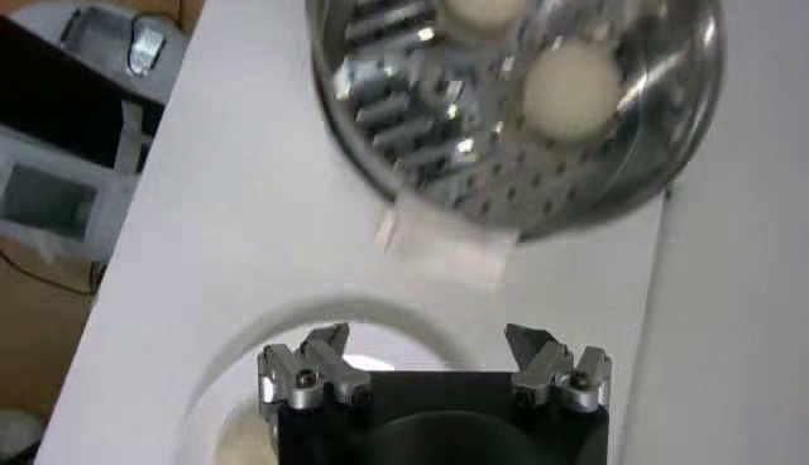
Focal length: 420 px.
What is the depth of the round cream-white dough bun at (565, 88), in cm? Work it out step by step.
Real size ≈ 7.3 cm
Edges: (528, 75), (617, 108)
Apparent size = sqrt((617 - 528)^2 + (108 - 75)^2) = 95 px
Distance = focal length * real size / apparent size = 420 * 7.3 / 95 = 32.3 cm
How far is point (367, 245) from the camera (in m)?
0.458
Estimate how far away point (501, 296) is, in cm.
47.6
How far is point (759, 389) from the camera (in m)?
0.360
